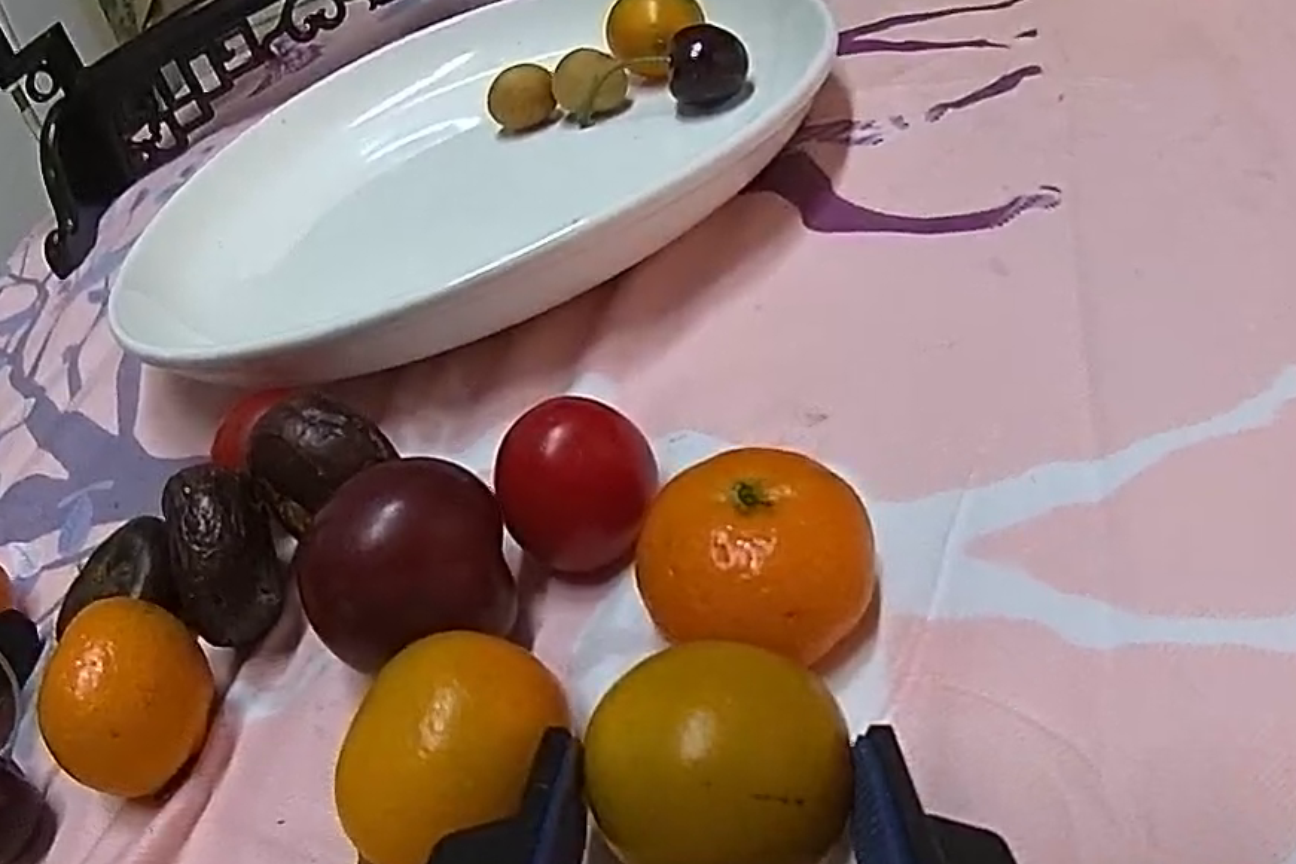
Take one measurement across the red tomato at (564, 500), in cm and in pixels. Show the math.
True span ≈ 3.0 cm
Edges: (540, 563), (602, 405)
Apparent span = sqrt((602 - 540)^2 + (563 - 405)^2) = 170 px
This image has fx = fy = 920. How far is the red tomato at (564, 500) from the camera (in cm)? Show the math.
Distance from the camera = focal length * true span / apparent span = 920 * 3.0 / 170 = 16.2 cm
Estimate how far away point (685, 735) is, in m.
0.108
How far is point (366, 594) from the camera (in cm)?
14.3
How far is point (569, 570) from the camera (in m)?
0.165
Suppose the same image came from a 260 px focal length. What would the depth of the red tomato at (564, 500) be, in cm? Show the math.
Distance from the camera = focal length * true span / apparent span = 260 * 3.0 / 170 = 4.6 cm
